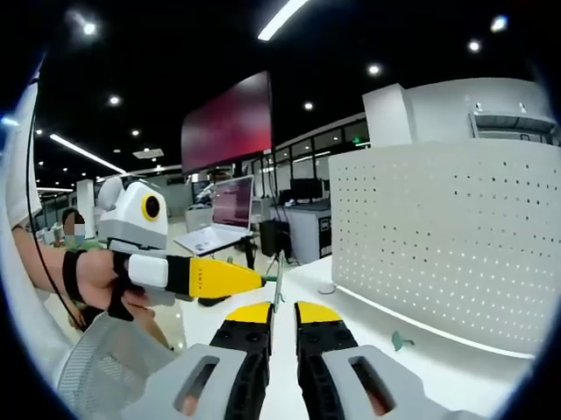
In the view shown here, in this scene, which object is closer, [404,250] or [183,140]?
[404,250]

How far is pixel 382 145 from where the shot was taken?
2.29 m

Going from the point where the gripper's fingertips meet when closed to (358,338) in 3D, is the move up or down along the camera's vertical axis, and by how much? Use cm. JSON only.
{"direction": "down", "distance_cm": 18.9}

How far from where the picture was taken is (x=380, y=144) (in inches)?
91.18

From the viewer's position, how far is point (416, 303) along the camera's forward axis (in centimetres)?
28.0

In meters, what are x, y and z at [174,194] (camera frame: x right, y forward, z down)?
(-3.558, 5.295, -0.709)

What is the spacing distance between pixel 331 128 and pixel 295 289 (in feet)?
13.93

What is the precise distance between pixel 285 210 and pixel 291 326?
2.47 metres

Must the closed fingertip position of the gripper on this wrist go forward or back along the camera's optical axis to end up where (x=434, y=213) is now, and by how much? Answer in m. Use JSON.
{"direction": "forward", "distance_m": 0.119}

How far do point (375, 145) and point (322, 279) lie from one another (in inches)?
100.97

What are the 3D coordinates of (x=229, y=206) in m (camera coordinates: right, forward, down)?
(-0.261, 0.864, -0.049)

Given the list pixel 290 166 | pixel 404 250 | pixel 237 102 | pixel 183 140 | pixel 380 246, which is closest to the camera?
pixel 404 250

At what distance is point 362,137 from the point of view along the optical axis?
3.36 m

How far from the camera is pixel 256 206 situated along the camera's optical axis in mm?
5494

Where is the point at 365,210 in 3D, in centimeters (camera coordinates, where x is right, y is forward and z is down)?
(18.4, 39.1, -1.3)

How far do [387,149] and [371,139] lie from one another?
2.63 meters

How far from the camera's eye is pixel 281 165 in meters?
5.69

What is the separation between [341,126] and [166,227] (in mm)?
4328

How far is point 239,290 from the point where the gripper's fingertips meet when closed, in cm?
4.4

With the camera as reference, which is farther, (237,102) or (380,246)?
(237,102)

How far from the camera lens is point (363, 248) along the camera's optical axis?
40.6 centimetres

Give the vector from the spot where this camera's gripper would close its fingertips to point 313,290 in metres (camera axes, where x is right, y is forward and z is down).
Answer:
(0.075, 0.377, 0.160)

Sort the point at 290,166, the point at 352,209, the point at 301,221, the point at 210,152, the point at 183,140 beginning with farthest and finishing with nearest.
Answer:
1. the point at 290,166
2. the point at 301,221
3. the point at 183,140
4. the point at 210,152
5. the point at 352,209

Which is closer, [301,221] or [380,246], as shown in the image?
[380,246]

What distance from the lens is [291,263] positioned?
8.788 feet

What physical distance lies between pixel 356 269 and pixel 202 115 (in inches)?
35.43

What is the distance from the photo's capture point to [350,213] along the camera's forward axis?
1.412 ft
